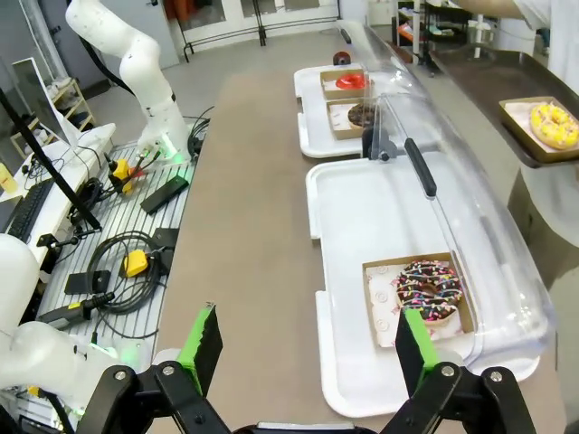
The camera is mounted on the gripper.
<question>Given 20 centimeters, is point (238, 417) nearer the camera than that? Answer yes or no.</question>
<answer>No</answer>
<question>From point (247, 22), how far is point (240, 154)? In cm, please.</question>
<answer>392</answer>
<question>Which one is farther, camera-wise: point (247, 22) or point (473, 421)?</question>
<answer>point (247, 22)</answer>
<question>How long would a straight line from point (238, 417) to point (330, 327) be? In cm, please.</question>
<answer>17</answer>
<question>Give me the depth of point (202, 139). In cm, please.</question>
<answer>104</answer>
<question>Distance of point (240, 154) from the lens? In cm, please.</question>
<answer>75</answer>
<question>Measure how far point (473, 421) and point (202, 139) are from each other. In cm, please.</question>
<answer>108</answer>
